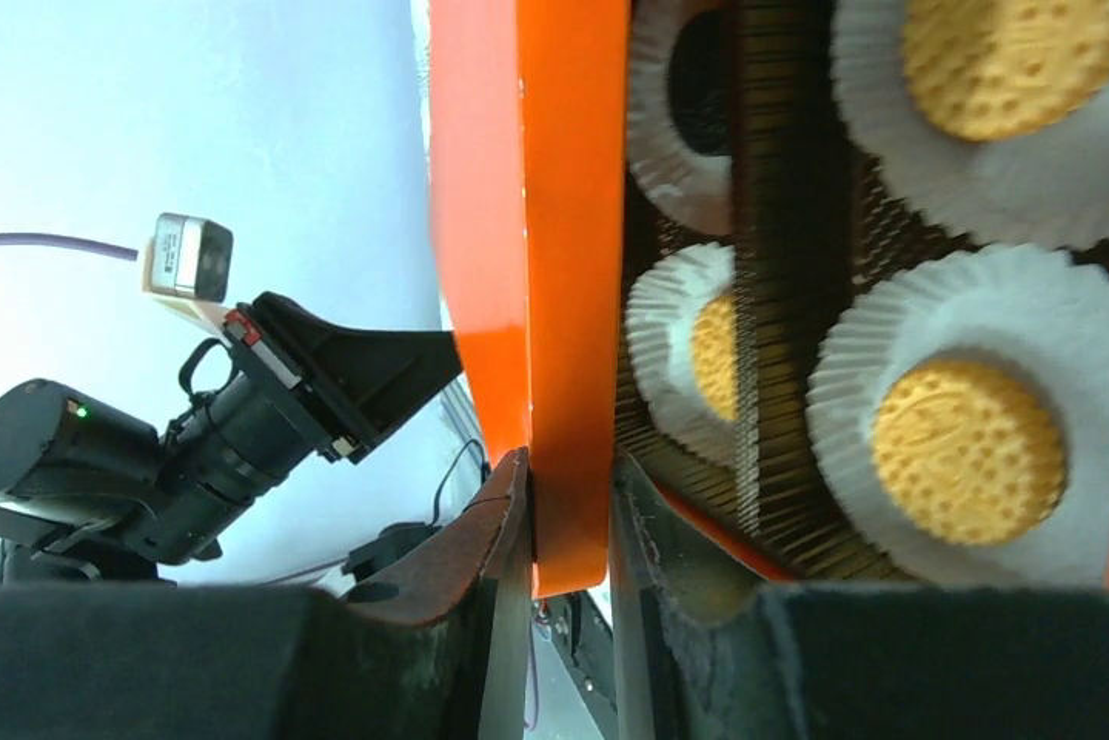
Is the width of the golden cookie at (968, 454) shorter than 5 inches?
yes
On screen, must the golden cookie move down or up to reach the white fluted paper cup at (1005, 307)?
up
